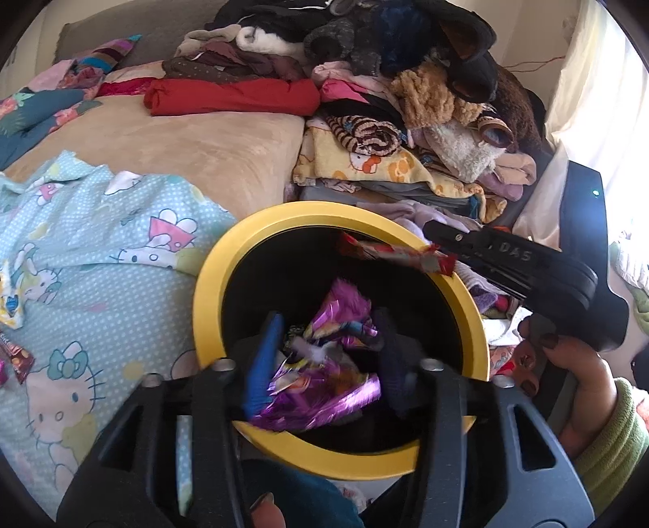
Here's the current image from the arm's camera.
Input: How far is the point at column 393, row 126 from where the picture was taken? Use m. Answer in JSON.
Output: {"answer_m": 0.638}
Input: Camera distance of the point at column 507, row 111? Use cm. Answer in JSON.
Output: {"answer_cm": 53.6}
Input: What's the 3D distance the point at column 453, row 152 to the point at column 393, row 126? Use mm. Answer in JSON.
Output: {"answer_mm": 193}
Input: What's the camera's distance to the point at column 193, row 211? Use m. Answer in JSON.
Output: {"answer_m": 0.232}
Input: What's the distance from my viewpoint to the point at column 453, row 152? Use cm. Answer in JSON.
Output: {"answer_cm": 61.6}
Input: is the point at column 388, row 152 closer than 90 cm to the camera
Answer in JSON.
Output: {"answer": true}
